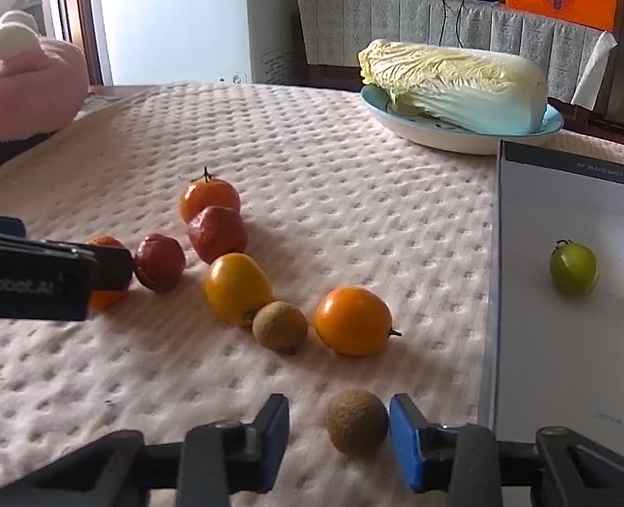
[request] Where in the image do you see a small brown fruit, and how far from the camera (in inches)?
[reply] (355,422), 6 inches
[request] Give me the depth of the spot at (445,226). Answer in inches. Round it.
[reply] 12
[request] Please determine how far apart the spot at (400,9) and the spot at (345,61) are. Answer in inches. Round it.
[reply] 13
